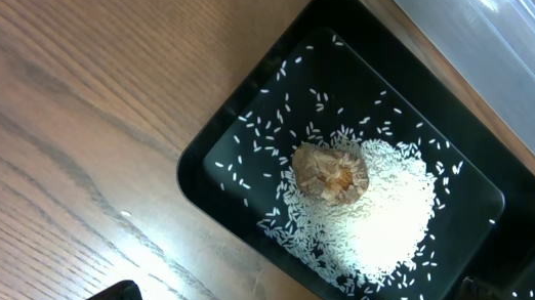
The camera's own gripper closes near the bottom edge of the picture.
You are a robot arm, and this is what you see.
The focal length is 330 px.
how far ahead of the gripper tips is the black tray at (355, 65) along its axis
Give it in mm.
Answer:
226
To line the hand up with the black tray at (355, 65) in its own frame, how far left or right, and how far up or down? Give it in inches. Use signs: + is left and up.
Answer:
[-1.9, 1.4]
